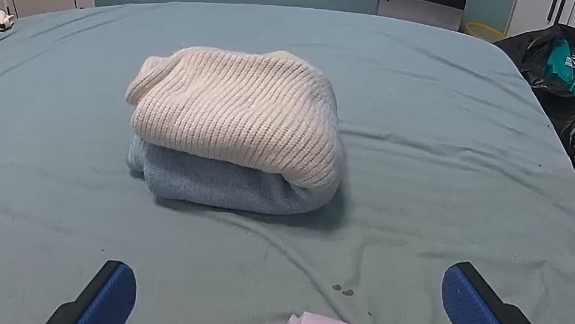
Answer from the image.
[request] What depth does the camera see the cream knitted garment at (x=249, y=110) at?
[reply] 0.405 m.
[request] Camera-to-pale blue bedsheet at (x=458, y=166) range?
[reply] 0.550 m.
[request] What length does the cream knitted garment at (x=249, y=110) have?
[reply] 0.261 m.
